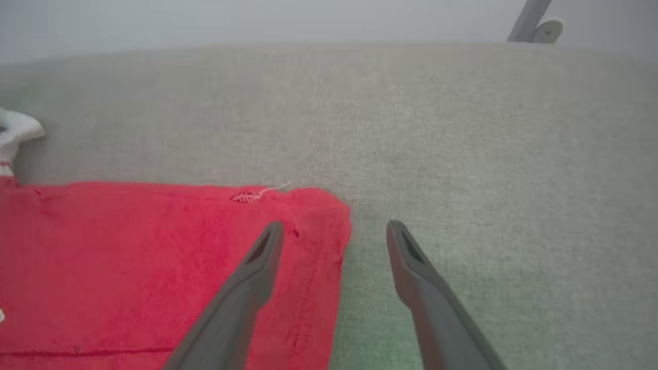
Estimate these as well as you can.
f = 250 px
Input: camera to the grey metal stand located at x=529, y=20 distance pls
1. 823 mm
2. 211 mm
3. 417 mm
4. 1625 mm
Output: 3
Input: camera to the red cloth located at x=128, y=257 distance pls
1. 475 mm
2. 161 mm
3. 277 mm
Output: 2
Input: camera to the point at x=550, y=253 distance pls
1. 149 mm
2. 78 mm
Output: 1
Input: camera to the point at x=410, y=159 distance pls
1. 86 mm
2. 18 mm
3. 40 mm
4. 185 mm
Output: 4
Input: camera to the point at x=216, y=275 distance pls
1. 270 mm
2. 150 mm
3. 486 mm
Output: 2
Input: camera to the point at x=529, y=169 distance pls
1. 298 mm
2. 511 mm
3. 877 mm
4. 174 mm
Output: 4
